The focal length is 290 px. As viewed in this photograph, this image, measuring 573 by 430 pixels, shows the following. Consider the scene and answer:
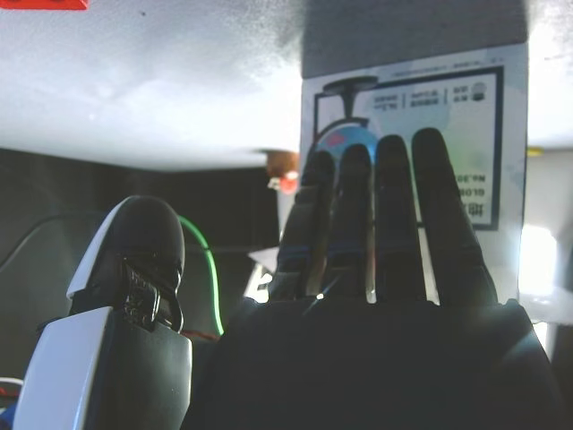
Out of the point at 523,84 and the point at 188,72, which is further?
the point at 188,72

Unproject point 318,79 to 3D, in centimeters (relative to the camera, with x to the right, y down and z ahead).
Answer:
(1.1, -10.8, 21.8)

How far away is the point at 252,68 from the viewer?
0.704 ft

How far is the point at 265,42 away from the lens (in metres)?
0.18

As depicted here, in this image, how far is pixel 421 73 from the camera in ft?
0.61

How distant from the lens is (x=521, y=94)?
164 mm

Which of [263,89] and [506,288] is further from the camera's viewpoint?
[263,89]

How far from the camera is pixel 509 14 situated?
0.14m

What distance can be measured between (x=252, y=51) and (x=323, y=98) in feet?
0.19

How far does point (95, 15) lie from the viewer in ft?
0.52

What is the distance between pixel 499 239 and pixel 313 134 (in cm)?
14.1

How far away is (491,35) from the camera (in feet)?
0.52

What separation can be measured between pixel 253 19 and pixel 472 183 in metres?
0.16

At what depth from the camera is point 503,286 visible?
0.17m

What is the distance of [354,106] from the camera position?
206mm

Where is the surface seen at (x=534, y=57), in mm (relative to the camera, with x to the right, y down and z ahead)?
(143, -103, 176)

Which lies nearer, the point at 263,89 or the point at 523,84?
the point at 523,84

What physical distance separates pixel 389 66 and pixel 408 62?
0.01 meters

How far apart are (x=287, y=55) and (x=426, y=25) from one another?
86mm

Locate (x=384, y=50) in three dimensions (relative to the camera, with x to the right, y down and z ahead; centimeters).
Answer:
(5.0, -10.7, 18.0)

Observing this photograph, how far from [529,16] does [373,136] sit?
0.10 m
